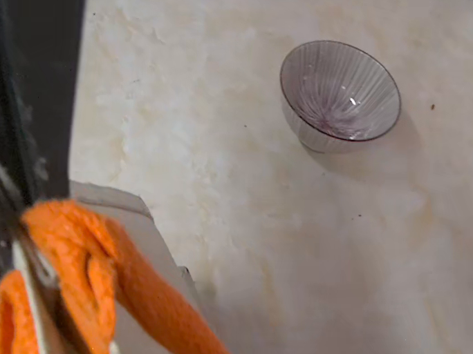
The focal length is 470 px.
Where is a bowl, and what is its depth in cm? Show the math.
Location: (338, 89)
Opposite edges: (285, 103), (396, 85)
Size in the image = √((396 − 285)² + (103 − 85)²) = 112 px
Physical size ≈ 10.5 cm
Depth = focal length × physical size ÷ size in the image = 470 × 10.5 ÷ 112 = 44.1 cm
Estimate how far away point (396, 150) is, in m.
0.480
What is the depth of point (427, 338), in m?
0.392
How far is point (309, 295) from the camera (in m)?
0.395
